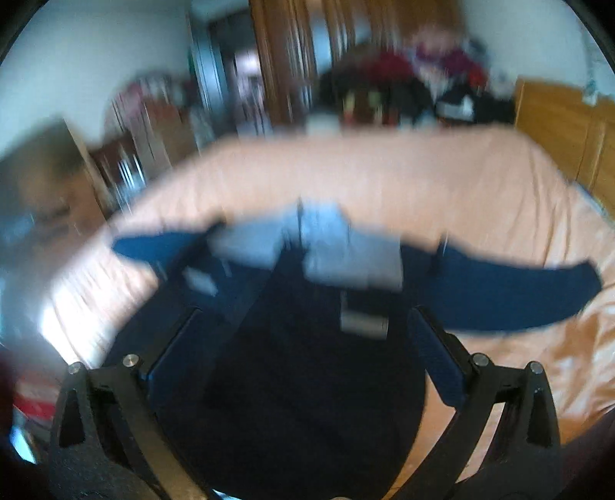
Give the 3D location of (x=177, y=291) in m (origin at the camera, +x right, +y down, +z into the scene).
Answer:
(-0.251, 0.085, 0.413)

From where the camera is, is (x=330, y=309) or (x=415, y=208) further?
(x=415, y=208)

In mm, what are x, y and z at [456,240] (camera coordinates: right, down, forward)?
(321, -16, 420)

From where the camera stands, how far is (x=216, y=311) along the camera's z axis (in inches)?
14.50

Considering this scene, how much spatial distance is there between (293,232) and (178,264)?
0.268 m

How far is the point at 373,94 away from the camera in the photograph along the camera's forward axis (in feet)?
4.174

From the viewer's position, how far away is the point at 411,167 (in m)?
0.720

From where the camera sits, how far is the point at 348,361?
28.1 cm

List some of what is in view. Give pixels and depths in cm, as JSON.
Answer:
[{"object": "small light label", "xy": [363, 321], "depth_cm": 32.4}, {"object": "dark navy garment", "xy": [292, 365], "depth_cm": 28.5}, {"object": "orange bedsheet", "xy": [423, 173], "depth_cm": 67.2}]

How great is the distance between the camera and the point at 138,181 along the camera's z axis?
4.978ft

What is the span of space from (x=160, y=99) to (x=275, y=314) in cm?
206.1

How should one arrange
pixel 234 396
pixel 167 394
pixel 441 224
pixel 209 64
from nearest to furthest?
pixel 167 394, pixel 234 396, pixel 441 224, pixel 209 64

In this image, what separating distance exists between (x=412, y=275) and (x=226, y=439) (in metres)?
0.380

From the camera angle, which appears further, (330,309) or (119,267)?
(119,267)

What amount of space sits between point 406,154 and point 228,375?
0.920 m

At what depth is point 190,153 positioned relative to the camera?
183.2cm

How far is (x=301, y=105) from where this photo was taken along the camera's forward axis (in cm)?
185.0

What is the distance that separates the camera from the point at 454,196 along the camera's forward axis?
21.05 inches
